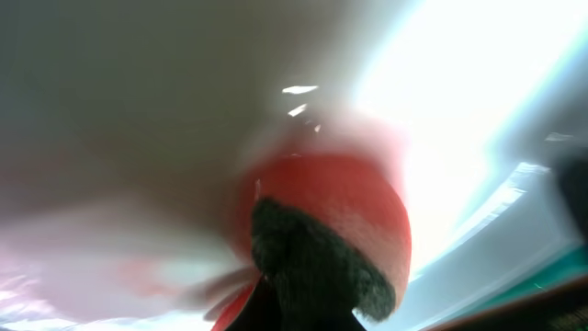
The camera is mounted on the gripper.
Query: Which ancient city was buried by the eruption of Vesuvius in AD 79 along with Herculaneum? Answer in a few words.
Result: Pompeii
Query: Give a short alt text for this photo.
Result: Blurry close-up of something red and dark
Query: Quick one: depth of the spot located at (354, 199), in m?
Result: 0.079 meters
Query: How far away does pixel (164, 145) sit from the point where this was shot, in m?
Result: 0.063 meters
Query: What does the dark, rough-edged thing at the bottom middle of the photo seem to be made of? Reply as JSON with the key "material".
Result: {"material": "foam or fuzzy fabric, hard to be sure"}
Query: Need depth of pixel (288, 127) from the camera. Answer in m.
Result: 0.066 meters
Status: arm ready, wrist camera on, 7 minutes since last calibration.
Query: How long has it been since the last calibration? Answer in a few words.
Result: 7 minutes
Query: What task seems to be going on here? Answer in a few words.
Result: Unclear, perhaps handling something red
